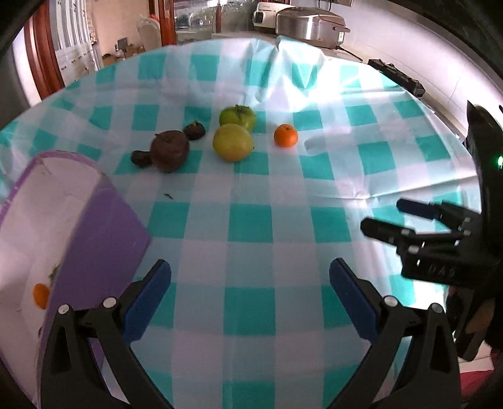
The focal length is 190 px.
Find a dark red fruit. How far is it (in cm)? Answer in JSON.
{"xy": [168, 151], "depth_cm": 25.7}
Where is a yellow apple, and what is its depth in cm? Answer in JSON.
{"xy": [232, 142], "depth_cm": 28.0}
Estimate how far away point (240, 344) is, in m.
0.170
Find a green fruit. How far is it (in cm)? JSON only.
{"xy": [237, 116], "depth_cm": 30.6}
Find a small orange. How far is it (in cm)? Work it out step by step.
Pixel: (285, 135)
Opposite edges: (273, 136), (298, 136)
Span in the image = 298 - 273 = 25 px
Actual span ≈ 4.4 cm
Depth = focal length · actual span / span in the image = 190 · 4.4 / 25 = 33.4 cm
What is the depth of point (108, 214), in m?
0.142
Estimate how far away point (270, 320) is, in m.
0.187
